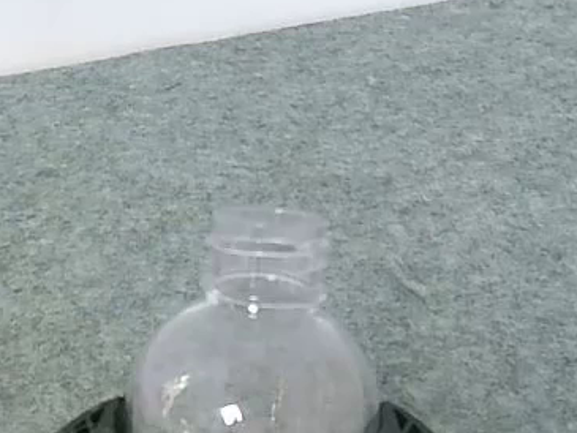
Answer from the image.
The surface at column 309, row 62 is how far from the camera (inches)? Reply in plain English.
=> Relative to the camera, the surface at column 309, row 62 sits at a depth of 14.4 in.
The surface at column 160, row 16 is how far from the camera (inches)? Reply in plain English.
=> Measured from the camera, the surface at column 160, row 16 is 15.1 in away.
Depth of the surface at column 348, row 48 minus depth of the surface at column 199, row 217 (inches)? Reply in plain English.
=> From the camera, the surface at column 348, row 48 is more distant than the surface at column 199, row 217 by 3.0 in.
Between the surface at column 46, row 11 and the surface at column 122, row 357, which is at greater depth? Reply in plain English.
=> Comparing how far the surface at column 46, row 11 and the surface at column 122, row 357 are from the camera, the farther is the surface at column 46, row 11.
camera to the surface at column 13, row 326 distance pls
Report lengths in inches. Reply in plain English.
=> Along the camera's viewing axis, the surface at column 13, row 326 is 10.4 in out.
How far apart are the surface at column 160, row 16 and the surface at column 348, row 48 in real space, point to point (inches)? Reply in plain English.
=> In the real scene, the surface at column 160, row 16 and the surface at column 348, row 48 are separated by 3.9 in, point to point.
